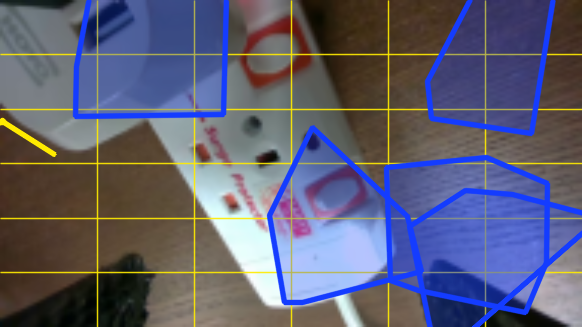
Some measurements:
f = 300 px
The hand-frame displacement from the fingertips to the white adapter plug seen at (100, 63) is 42 mm left, 64 mm up and 4 mm back.
